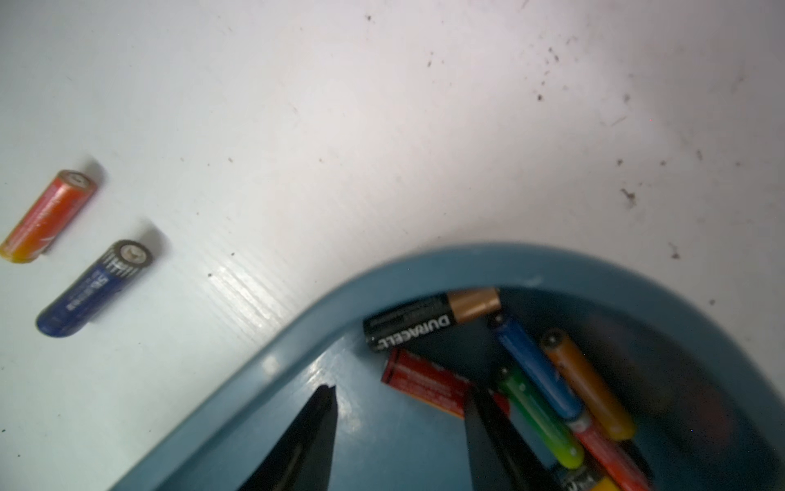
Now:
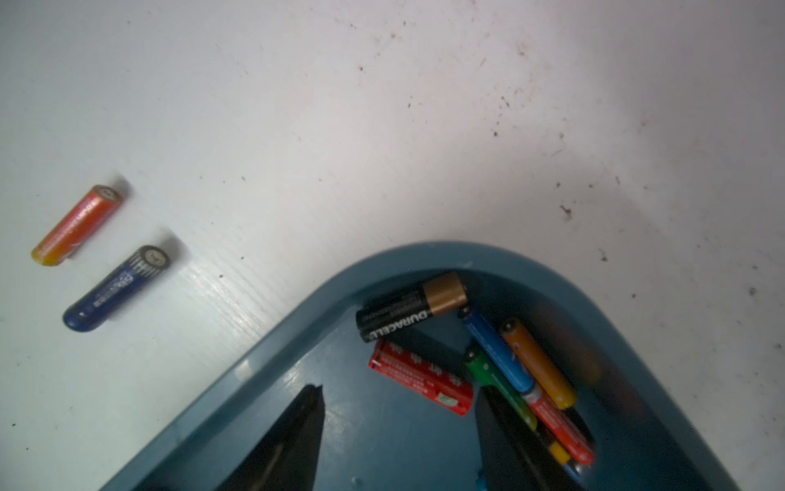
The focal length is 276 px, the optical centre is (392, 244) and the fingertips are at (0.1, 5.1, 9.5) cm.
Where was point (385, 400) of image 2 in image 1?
[400, 418]
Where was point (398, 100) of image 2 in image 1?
[415, 56]
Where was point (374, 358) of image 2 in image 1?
[387, 371]
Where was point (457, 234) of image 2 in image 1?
[488, 225]
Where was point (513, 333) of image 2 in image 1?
[558, 348]
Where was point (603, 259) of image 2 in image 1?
[674, 256]
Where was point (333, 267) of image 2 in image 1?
[339, 266]
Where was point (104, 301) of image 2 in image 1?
[78, 304]
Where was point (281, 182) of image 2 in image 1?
[275, 163]
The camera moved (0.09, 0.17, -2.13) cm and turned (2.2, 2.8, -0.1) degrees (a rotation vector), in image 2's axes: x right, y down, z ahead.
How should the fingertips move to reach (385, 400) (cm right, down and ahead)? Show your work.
Same point in image 1: (400, 418)
Lens distortion: small
Corrected for the turn = (400, 418) rotated by (-2.2, -2.8, 0.1) degrees = (386, 433)
Disparity in y = 433 - 400 = 33 px
Pixels from centre = 433 - 244 = 189 px
Depth = (focal length × move down - pixels from centre × move ahead) / disparity = (276 × 0.17 - 189 × (-2.13)) / 33 = (46.92 - (-402.57)) / 33 = 449.49 / 33 = 13.6 cm
Right of the camera ≈ -0.3 cm
Down from the camera ≈ 7.1 cm
Offset = (right, down, depth) - fingertips = (-0.3, 7.1, 13.6) - (0.1, 5.1, 9.5) = (-0.4, 2.0, 4.1) cm
Between the fingers? no
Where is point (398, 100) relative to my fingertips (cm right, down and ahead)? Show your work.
Same point in image 1: (415, 56)
Lens distortion: small
Corrected for the turn = (415, 56) rotated by (-2.2, -2.8, 0.1) degrees = (401, 72)
Disparity in y = 72 - 100 = -28 px
Pixels from centre = 72 - 244 = -172 px
Depth = (focal length × move down - pixels from centre × move ahead) / disparity = (276 × 0.17 - (-172) × (-2.13)) / (-28) = (46.92 - 366.36) / (-28) = -319.44 / (-28) = 11.4 cm
Right of the camera ≈ 0.3 cm
Down from the camera ≈ -5.6 cm
Offset = (right, down, depth) - fingertips = (0.3, -5.6, 11.4) - (0.1, 5.1, 9.5) = (0.2, -10.7, 1.9) cm
Between the fingers? no
